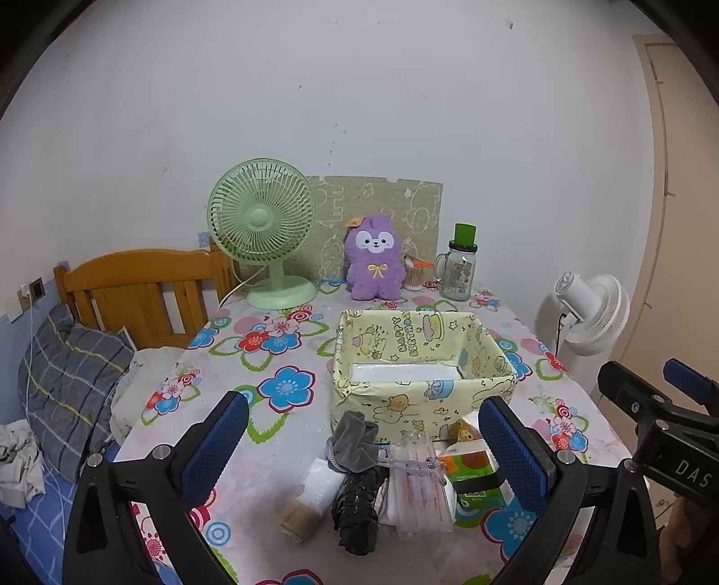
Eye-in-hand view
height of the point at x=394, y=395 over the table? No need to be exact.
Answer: 9 cm
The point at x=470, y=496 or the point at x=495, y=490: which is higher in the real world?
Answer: The point at x=495, y=490
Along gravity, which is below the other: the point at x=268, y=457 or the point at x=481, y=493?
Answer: The point at x=268, y=457
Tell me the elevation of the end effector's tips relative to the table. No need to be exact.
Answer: 18 cm
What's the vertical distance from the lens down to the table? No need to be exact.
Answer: 27 cm
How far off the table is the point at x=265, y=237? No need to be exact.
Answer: 17 cm
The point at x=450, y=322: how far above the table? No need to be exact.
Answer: 9 cm
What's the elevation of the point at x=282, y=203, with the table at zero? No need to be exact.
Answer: 23 cm
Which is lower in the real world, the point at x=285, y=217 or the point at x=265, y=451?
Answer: The point at x=265, y=451
